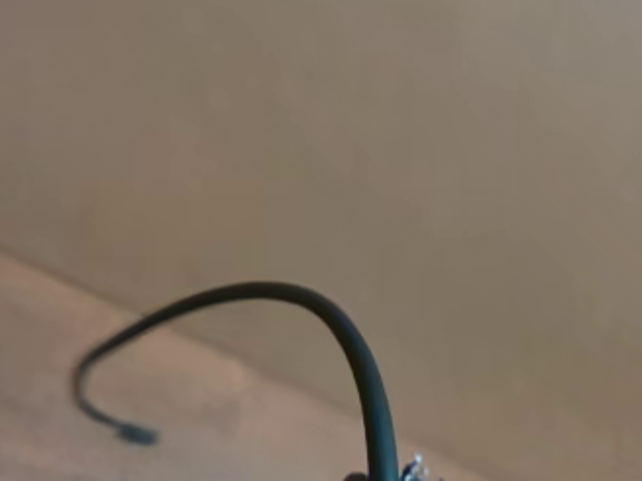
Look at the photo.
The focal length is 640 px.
Input: Roughly how far is the spot at pixel (421, 63) from the spot at pixel (480, 460) in the actual scene, in m?
Output: 0.464
Input: Work out how far the spot at pixel (480, 460) is from the camera's viewpoint. Answer in m.
Output: 0.700
Input: What's the spatial distance between the spot at pixel (91, 448) and the spot at pixel (2, 405), in m?
Output: 0.077
Input: What's the distance from my viewpoint to the spot at pixel (582, 336), in m?
Output: 0.567
Input: Which is closer to the camera if you compare the spot at pixel (421, 63) and the spot at pixel (2, 405)?
Output: spot at pixel (421, 63)
Input: Is the spot at pixel (419, 393) at less than 1 m from the camera? Write 1 for yes and 0 for no.
Output: 1
Input: what depth is the spot at pixel (91, 448) at
Answer in m.
Output: 0.544
Input: Estimate how far from the lens the spot at pixel (501, 287) is. Answer in m.
Output: 0.552
